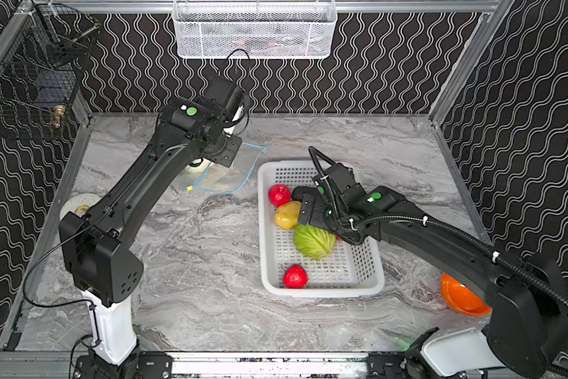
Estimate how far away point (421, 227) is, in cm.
53.9
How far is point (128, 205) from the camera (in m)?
0.487
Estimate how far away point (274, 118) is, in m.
1.230
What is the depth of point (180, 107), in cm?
56.7
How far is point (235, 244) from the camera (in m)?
0.943
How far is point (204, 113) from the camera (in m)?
0.557
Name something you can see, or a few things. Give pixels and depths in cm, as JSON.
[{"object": "red toy fruit front", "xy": [295, 276], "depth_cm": 83.1}, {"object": "small red toy apple", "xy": [280, 195], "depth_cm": 97.1}]
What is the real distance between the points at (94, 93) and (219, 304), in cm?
78.1
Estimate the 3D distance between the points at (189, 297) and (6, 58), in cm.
66.8
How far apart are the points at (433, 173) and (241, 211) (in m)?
0.581
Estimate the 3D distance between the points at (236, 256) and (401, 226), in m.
0.473
